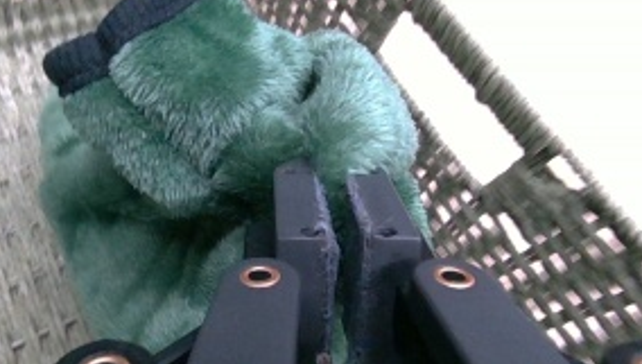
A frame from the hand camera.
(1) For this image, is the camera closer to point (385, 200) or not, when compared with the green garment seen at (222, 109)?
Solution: Yes
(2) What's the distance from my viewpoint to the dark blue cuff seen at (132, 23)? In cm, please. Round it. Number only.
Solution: 13
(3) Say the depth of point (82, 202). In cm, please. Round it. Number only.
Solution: 16
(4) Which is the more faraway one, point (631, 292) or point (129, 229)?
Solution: point (631, 292)
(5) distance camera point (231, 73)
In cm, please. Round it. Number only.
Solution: 13
